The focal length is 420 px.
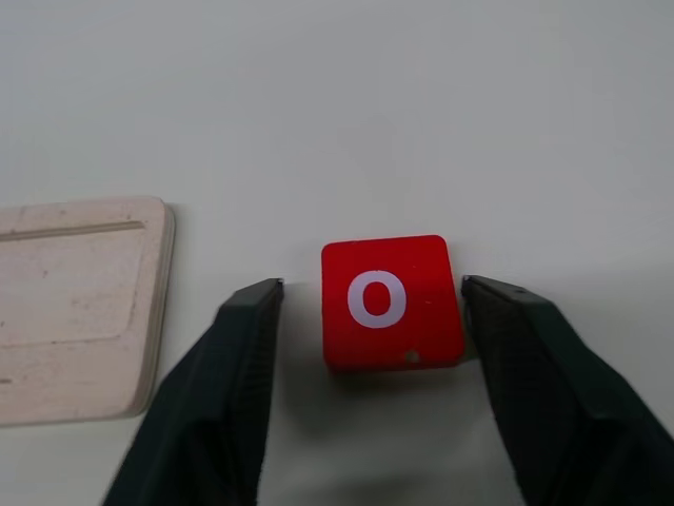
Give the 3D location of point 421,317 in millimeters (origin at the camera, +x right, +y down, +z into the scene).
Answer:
(20, 14, 92)

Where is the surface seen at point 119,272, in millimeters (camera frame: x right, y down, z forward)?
(-55, 5, 108)

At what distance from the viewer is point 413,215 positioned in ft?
0.383

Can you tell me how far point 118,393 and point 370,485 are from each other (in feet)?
0.190

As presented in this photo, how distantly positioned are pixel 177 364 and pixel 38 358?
0.050m

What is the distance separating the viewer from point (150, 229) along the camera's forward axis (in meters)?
0.109

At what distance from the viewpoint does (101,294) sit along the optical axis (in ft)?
0.347

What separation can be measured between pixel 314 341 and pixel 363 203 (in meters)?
0.041

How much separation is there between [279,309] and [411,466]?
0.149 feet

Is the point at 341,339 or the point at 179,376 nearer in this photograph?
the point at 179,376

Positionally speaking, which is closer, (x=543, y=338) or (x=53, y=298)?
(x=543, y=338)

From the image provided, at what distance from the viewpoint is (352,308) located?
0.307 ft

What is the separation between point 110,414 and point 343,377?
0.052 m

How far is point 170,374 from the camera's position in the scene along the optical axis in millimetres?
68

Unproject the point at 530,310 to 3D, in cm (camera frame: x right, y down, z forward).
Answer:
(3.6, 1.1, 7.6)

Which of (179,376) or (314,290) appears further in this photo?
(314,290)

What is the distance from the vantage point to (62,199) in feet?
0.398

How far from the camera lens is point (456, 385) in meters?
0.097

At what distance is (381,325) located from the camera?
0.092 meters

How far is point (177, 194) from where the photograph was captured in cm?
12.1
